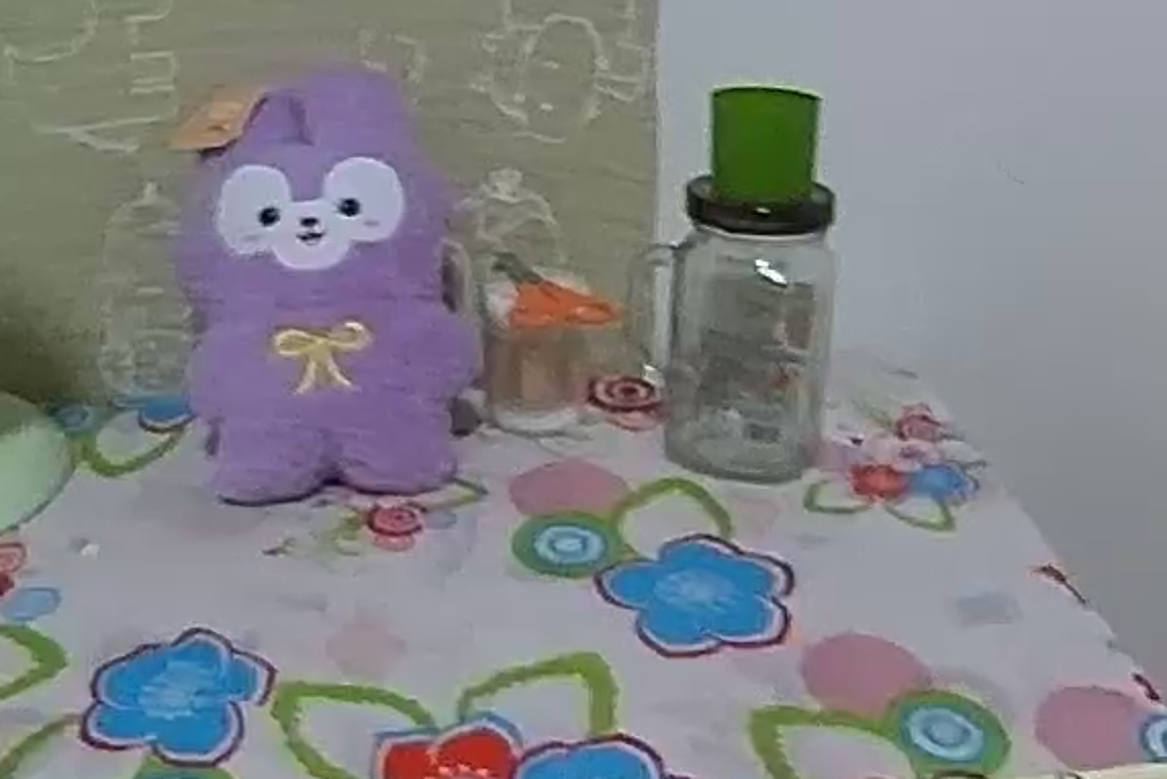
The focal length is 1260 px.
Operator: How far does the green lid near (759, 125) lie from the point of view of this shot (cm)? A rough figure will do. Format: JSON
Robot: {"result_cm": 55}
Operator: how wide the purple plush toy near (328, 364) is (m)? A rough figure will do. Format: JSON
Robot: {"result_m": 0.13}
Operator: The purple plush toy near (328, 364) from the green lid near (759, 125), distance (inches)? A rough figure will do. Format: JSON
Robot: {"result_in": 9}
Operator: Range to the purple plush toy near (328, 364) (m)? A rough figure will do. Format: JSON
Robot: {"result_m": 0.59}
